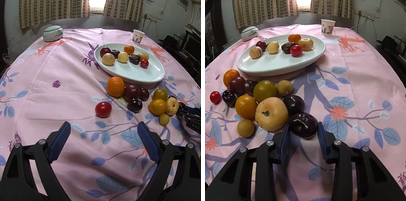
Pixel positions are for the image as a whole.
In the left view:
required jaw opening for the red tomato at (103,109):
31 mm
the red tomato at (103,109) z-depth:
179 mm
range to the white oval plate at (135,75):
286 mm
